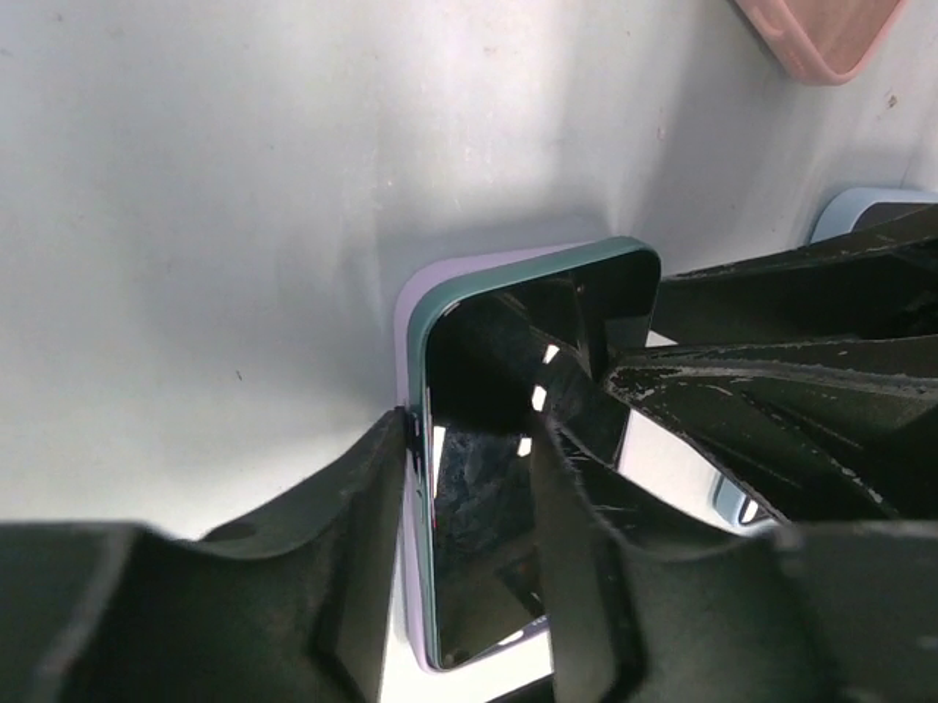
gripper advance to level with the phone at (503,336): 0.01 metres.
